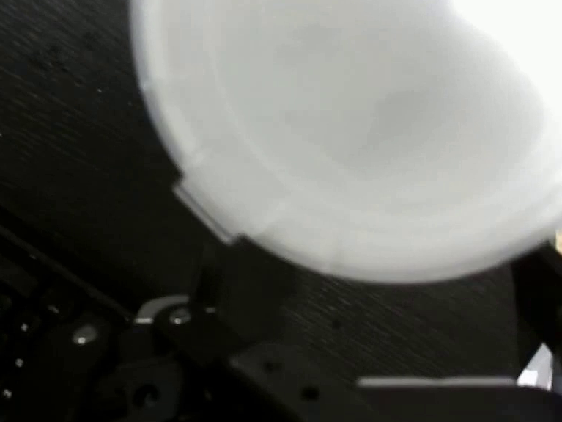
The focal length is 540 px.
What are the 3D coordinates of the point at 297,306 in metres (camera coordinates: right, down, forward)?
(0.010, 0.059, 0.334)

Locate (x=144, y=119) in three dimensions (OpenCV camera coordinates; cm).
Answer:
(-7.9, -5.3, 31.1)

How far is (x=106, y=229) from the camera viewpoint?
324 mm

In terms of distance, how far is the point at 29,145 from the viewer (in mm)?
314

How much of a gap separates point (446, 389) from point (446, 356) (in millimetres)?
262

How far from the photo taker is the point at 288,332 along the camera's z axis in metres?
0.34

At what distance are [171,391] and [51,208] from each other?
0.24m

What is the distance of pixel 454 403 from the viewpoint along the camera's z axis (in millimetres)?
92

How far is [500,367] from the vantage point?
342mm

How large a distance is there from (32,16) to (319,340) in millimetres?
253

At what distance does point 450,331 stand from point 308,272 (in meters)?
0.10

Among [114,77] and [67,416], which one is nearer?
[67,416]

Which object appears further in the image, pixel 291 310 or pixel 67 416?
pixel 291 310

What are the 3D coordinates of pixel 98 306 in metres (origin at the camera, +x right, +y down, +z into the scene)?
(-0.103, 0.054, 0.303)

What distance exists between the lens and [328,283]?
331 millimetres

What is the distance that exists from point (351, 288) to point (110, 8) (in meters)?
0.21

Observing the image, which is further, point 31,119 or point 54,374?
point 31,119

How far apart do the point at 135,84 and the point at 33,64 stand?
0.06 m

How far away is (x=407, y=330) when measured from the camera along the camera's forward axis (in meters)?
0.34

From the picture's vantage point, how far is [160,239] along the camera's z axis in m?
0.33

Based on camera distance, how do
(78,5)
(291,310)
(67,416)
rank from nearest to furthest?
(67,416) < (78,5) < (291,310)

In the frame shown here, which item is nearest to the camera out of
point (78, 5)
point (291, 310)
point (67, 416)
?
point (67, 416)

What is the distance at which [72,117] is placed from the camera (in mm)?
310
